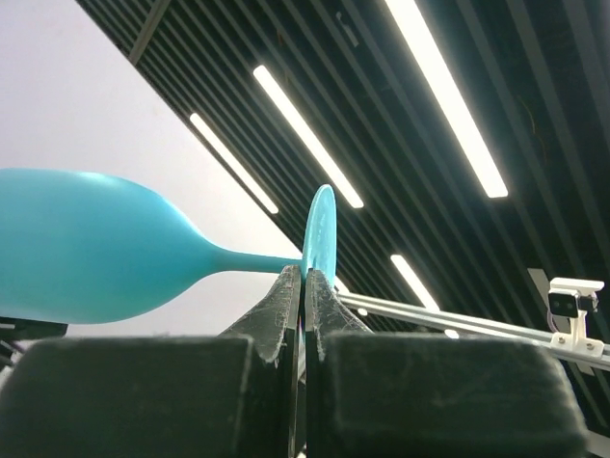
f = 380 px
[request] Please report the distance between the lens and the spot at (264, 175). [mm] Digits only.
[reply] 3324
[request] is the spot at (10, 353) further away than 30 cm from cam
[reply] yes
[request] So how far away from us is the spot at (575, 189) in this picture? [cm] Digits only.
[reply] 183.7
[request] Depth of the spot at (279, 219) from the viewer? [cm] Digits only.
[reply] 376.3
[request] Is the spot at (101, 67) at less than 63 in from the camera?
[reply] yes
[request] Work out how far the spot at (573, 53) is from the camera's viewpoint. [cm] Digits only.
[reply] 143.3
